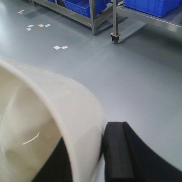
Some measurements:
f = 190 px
1. Which one's nearer, the white bin at (x=32, y=125) or the surface at (x=139, y=168)?
(A) the white bin at (x=32, y=125)
(B) the surface at (x=139, y=168)
B
2. Where along the depth axis is the surface at (x=36, y=9), counting from the camera?
(A) 259.9 cm
(B) 133.0 cm
A
3. How much farther than the surface at (x=14, y=122) is the surface at (x=152, y=95) from the camera?
(A) 65.7 cm
(B) 36.9 cm
(C) 117.2 cm
C
4. Measure the straight-line distance from the white bin at (x=32, y=125) to the surface at (x=139, y=168).
(A) 14.1 cm
(B) 8.1 cm
A
5. In terms of distance from the camera, by what margin does the surface at (x=126, y=71) exceed the surface at (x=127, y=166)?
(A) 551.9 cm
(B) 286.3 cm
(C) 148.5 cm
(D) 77.0 cm
C
6. Need depth of the surface at (x=63, y=71) from the camera.
(A) 108.3 cm
(B) 165.2 cm
B
7. What's the as-the-crow-flies distance from the surface at (x=36, y=9) to the surface at (x=63, y=71)?
(A) 666.5 cm
(B) 240.3 cm
(C) 400.2 cm
(D) 144.3 cm
D
